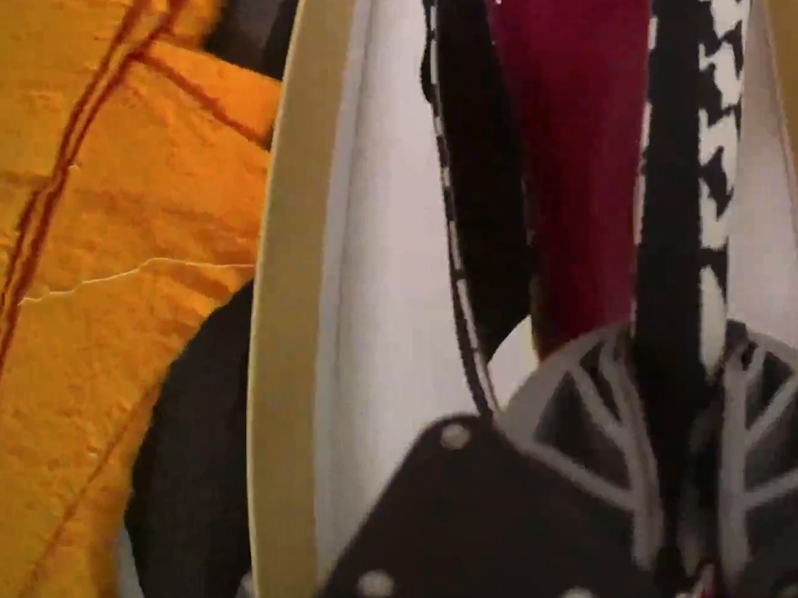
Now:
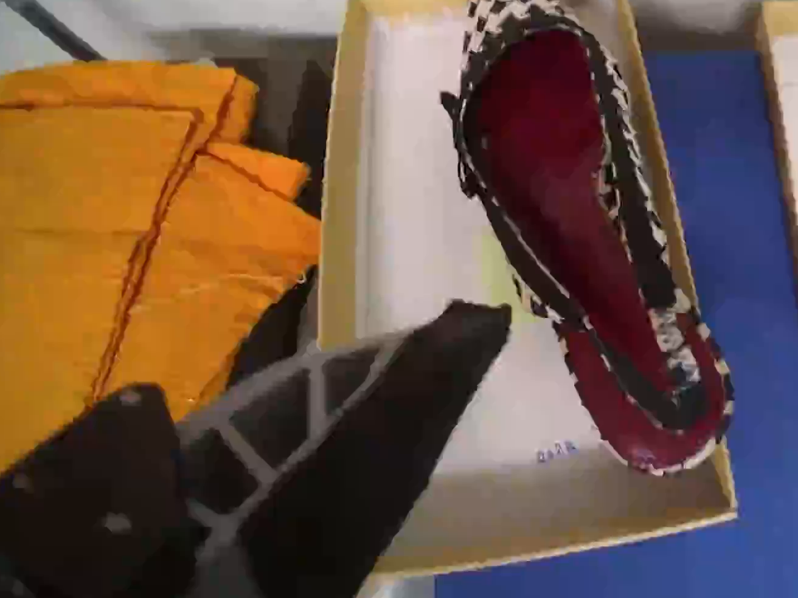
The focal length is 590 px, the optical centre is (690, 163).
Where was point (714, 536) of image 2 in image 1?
out of view
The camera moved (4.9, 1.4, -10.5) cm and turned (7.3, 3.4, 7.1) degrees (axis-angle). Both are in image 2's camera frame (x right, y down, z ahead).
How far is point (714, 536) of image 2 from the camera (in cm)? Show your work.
In image 1: out of view, so can't triangulate
Depth ~ 23.5 cm
